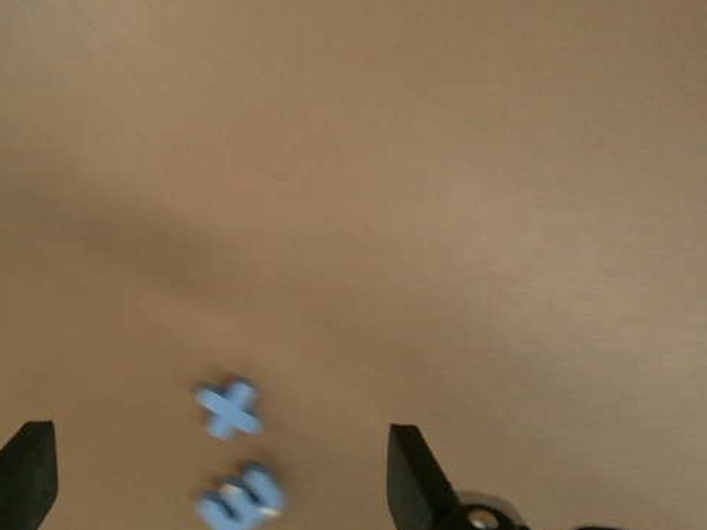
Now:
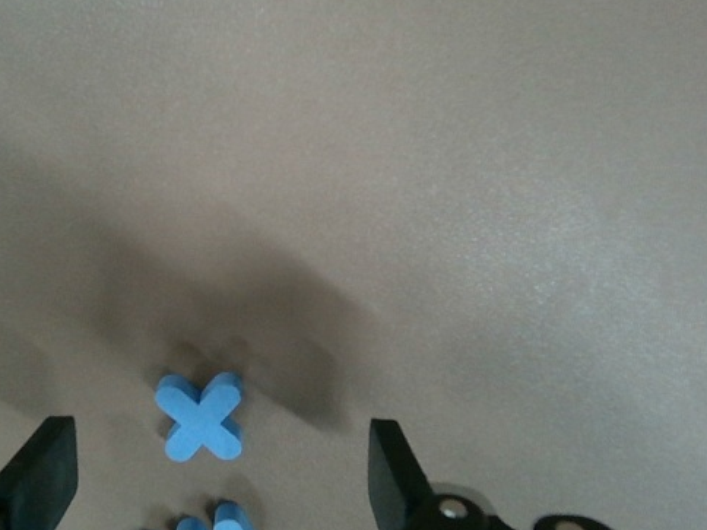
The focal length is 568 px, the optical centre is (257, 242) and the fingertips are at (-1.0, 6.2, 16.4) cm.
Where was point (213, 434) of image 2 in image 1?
[239, 418]
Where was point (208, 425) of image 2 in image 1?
[234, 412]
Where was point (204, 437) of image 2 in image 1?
[233, 420]
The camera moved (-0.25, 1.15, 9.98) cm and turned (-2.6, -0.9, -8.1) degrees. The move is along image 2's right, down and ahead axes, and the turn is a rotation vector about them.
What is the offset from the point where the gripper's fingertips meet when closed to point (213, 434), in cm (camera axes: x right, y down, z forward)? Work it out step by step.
Same point in image 1: (239, 418)
Lens distortion: small
With the camera's turn undone = (239, 418) rotated by (2.6, 0.9, 8.1) degrees = (226, 387)
Shift in y = 387 - 434 = -47 px
Pixels from centre = 387 - 242 = 145 px
Depth = (focal length × move down - pixels from centre × move ahead) / shift = (568 × 1.15 - 145 × 9.98) / (-47) = (653.2 - 1447.1) / (-47) = -793.9 / (-47) = 16.9 cm
Right of the camera = (x - centre x) × depth / focal length = (213 - 257) × 16.9 / 568 = -1.3 cm
Down from the camera = (y - centre y) × depth / focal length = (434 - 242) × 16.9 / 568 = 5.7 cm
From the fingertips = (right, down, depth) - fingertips = (-1.3, 5.7, 16.9) - (-1.0, 6.2, 16.4) = (-0.3, -0.5, 0.5) cm
Between the fingers? maybe
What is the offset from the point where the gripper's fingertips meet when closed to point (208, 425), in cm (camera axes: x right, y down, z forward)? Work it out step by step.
Same point in image 1: (234, 412)
Lens distortion: small
With the camera's turn undone = (234, 412) rotated by (2.6, 0.9, 8.1) degrees = (222, 380)
Shift in y = 380 - 425 = -45 px
Pixels from centre = 380 - 242 = 138 px
Depth = (focal length × move down - pixels from centre × move ahead) / shift = (568 × 1.15 - 138 × 9.98) / (-45) = (653.2 - 1377.24) / (-45) = -724.04 / (-45) = 16.1 cm
Right of the camera = (x - centre x) × depth / focal length = (208 - 257) × 16.1 / 568 = -1.4 cm
Down from the camera = (y - centre y) × depth / focal length = (425 - 242) × 16.1 / 568 = 5.2 cm
From the fingertips = (right, down, depth) - fingertips = (-1.4, 5.2, 16.1) - (-1.0, 6.2, 16.4) = (-0.4, -1.0, -0.3) cm
Between the fingers? maybe
